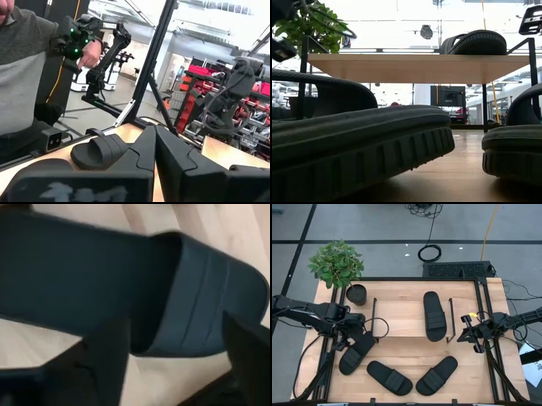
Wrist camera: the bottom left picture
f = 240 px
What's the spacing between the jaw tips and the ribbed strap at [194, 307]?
8.1cm
